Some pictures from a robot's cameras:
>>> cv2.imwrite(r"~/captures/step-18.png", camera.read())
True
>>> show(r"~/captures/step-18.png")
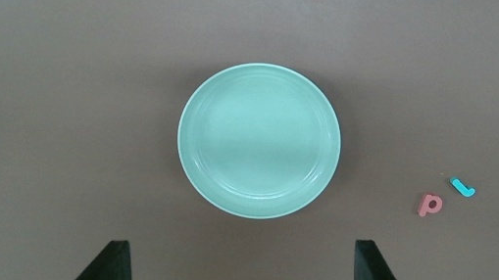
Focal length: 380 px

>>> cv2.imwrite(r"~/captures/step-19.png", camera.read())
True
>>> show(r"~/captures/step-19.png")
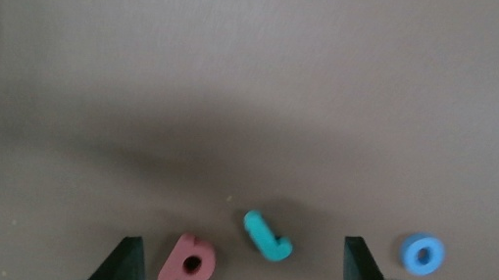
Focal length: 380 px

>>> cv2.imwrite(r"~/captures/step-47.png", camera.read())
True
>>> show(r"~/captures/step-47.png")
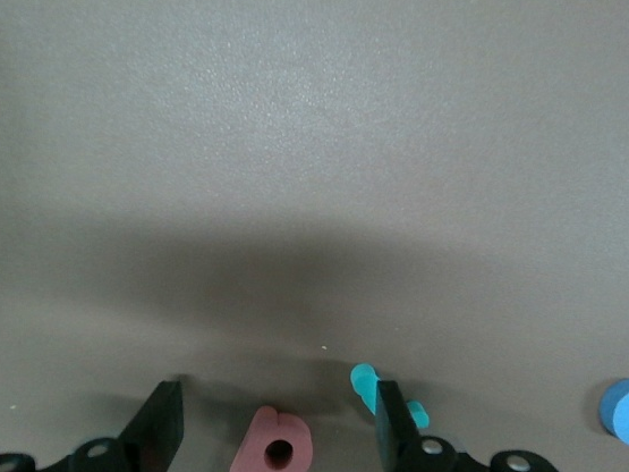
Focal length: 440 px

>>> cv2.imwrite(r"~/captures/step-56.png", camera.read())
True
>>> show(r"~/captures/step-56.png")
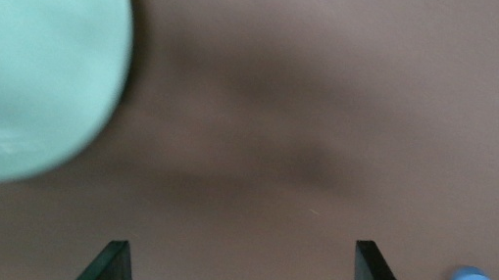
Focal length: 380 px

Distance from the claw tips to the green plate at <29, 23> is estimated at 17.3 centimeters.
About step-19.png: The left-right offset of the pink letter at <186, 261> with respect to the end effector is 3.6 centimeters left.
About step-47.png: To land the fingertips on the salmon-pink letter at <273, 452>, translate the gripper 0.2 centimeters left, 2.0 centimeters down and 0.1 centimeters back.
